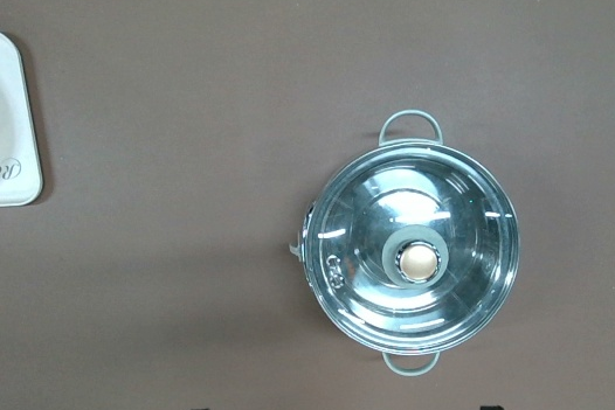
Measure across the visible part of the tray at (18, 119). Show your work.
Physical size ~ 18.7 cm
Opposite edges: (22, 61), (22, 206)
Apparent size = 206 - 61 = 145 px
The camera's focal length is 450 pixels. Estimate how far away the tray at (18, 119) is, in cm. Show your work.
Depth = focal length * physical size / apparent size = 450 * 18.7 / 145 = 58.0 cm
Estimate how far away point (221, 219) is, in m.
0.62
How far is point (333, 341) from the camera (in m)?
0.66
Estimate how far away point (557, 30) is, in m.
0.59
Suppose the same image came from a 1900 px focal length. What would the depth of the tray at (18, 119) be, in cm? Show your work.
Depth = focal length * physical size / apparent size = 1900 * 18.7 / 145 = 245.0 cm
